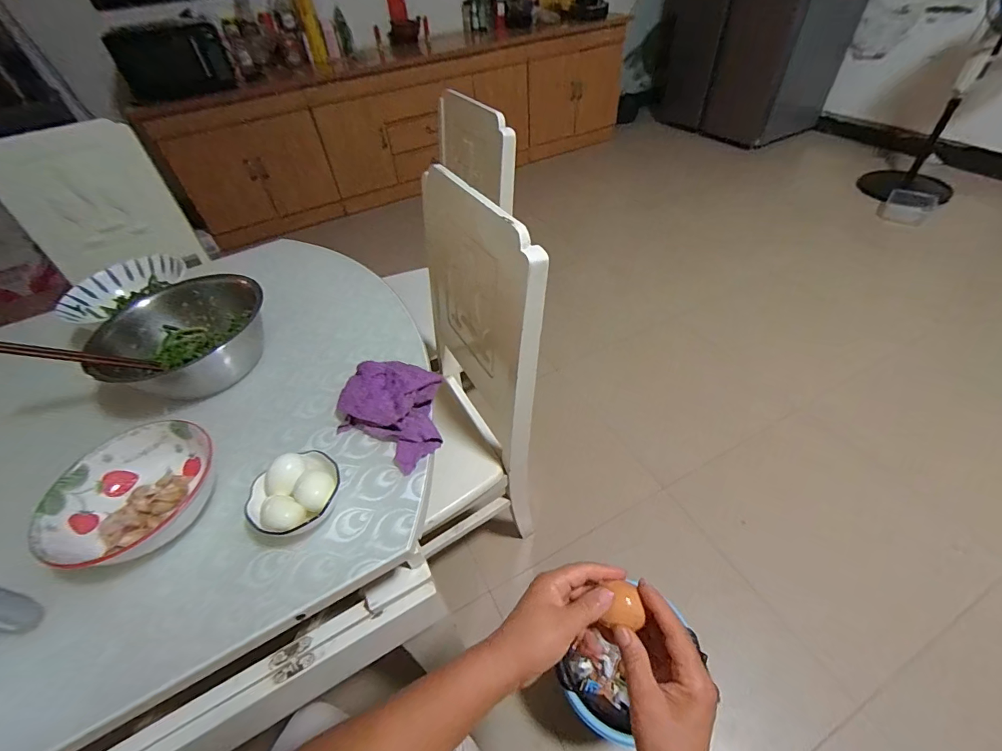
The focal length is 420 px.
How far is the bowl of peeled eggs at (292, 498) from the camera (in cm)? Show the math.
Edges: (250, 488), (338, 488)
Actual span: about 10.2 cm
Span in pixels = 338 - 250 = 88 px
Depth = focal length * actual span / span in pixels = 420 * 10.2 / 88 = 48.7 cm
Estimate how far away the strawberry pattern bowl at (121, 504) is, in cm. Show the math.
Edges: (28, 546), (214, 453)
Actual span: about 24.7 cm
Span in pixels = sqrt((214 - 28)^2 + (546 - 453)^2) = 208 px
Depth = focal length * actual span / span in pixels = 420 * 24.7 / 208 = 49.9 cm
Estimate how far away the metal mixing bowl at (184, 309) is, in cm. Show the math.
Edges: (82, 348), (263, 348)
Actual span: about 29.2 cm
Span in pixels = 263 - 82 = 181 px
Depth = focal length * actual span / span in pixels = 420 * 29.2 / 181 = 67.8 cm
